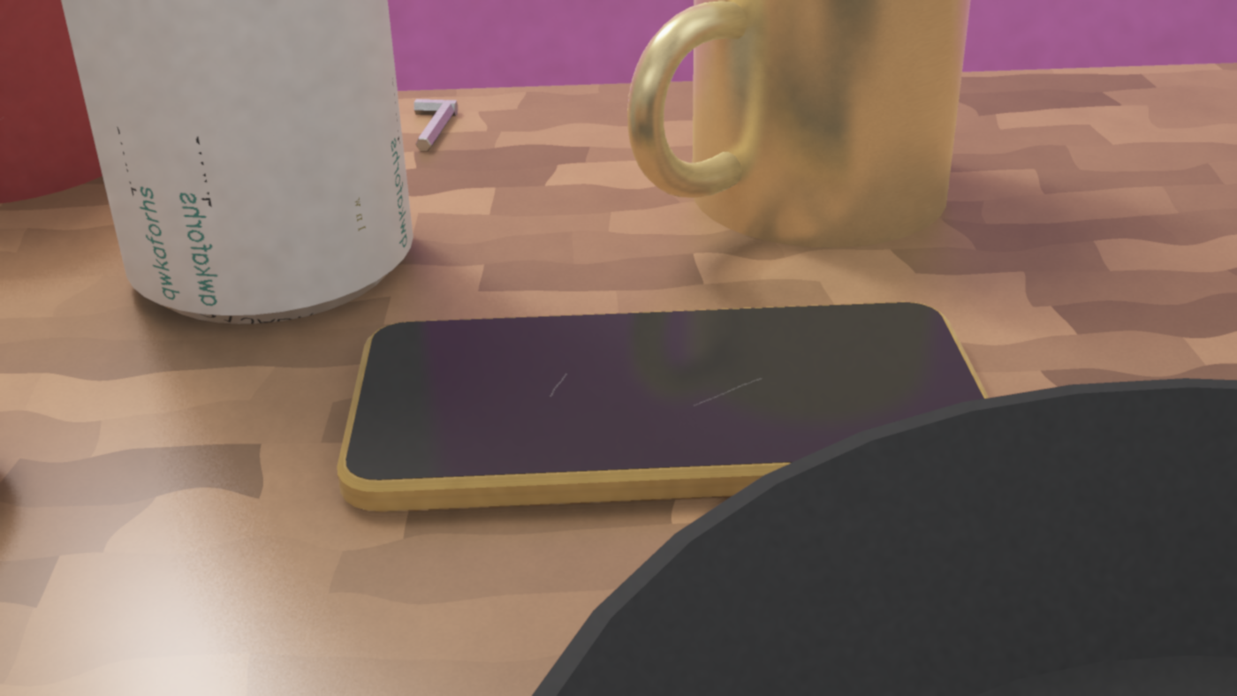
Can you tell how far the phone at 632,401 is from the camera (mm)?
302 millimetres
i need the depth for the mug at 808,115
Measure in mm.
365 millimetres
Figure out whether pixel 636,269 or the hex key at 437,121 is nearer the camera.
pixel 636,269
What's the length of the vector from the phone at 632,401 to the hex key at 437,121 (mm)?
194 millimetres
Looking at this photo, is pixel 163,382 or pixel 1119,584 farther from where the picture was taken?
pixel 163,382
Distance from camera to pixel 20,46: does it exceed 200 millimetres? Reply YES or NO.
YES
